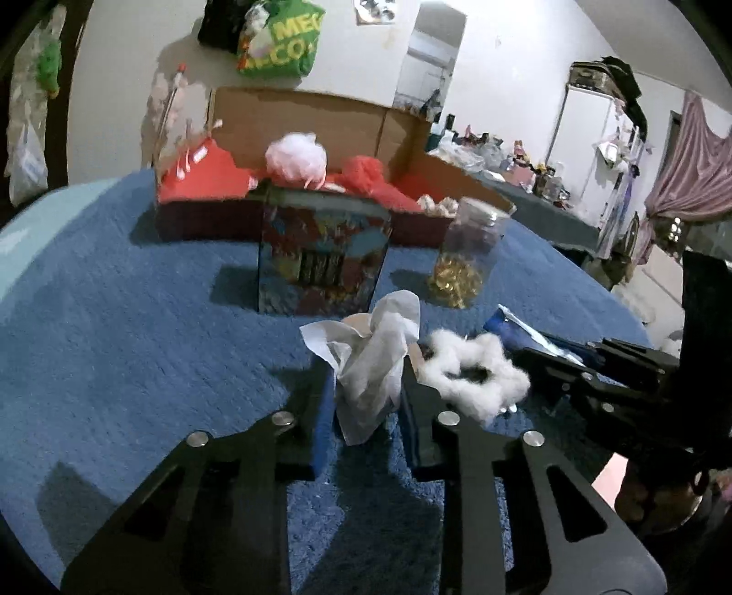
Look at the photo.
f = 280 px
Prompt: Tell me how much more distant the spot at (401, 95) is than the spot at (239, 236). (in mm) Digits only.
Response: 3140

Prompt: is the spot at (354, 462) nearer to camera compared to the spot at (126, 260)
Response: yep

Prompt: Can you tell how far the spot at (366, 254) is from the camera? (in mm) Digits only.
Response: 149

Prompt: Any idea how far the spot at (219, 146) is from the spot at (354, 462)? (in mm) Digits only.
Response: 446

Prompt: Depth estimate for the spot at (208, 289), please. (in mm) Digits only.
Response: 157

Prompt: Checking: how far is the spot at (239, 236) from the spot at (126, 260)? (in mm) Digits only.
Response: 98

Prompt: In this picture, how far from the camera is the spot at (219, 146)? (in mm) Digits only.
Response: 354

